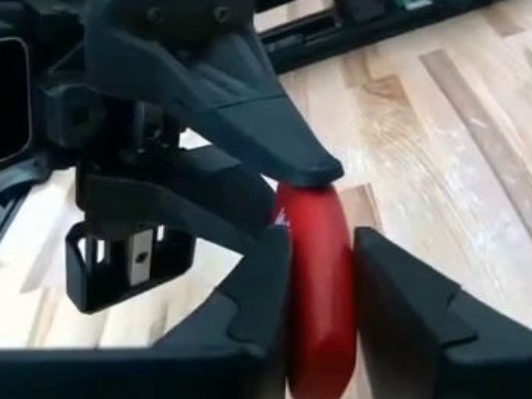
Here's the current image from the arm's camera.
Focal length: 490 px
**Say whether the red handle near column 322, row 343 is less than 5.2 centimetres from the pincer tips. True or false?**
True.

